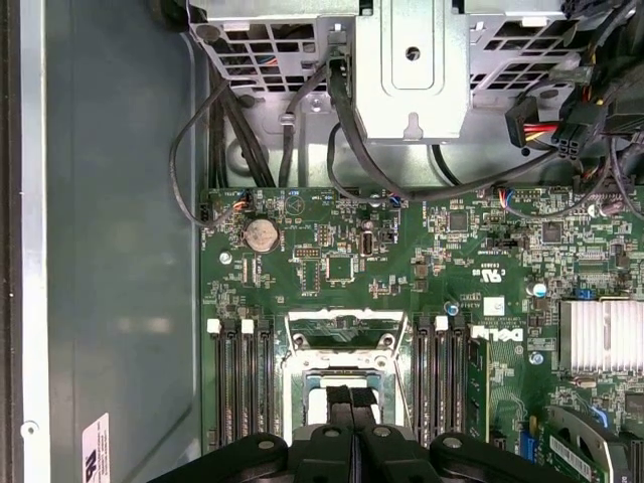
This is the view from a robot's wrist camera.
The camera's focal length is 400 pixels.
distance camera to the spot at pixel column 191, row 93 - 10 in
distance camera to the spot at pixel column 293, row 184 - 10 in
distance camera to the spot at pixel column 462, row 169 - 10 in
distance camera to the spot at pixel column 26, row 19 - 4 in
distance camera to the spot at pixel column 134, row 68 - 7 in
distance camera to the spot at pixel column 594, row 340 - 9 in
